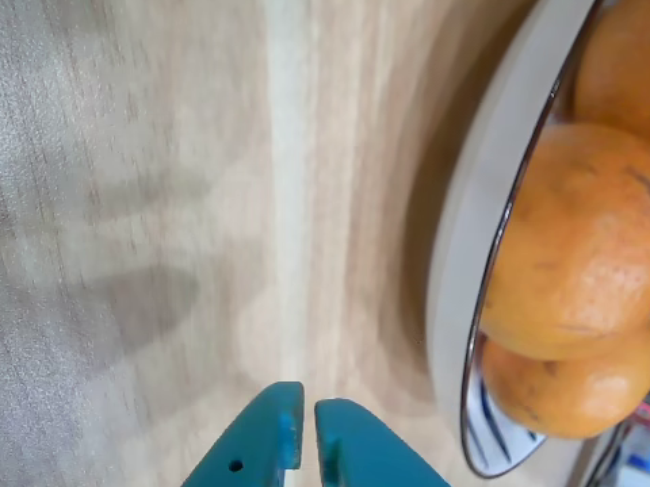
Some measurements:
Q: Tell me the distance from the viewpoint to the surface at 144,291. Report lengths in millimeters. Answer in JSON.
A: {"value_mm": 109}
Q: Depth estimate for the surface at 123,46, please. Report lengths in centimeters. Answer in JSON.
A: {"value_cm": 9.4}
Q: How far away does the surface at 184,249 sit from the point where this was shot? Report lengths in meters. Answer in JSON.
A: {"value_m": 0.114}
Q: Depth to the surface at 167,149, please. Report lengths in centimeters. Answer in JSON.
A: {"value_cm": 10.4}
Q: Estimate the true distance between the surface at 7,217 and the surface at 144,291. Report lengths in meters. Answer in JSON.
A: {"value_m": 0.033}
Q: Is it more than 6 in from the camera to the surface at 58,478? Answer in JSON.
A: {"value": false}
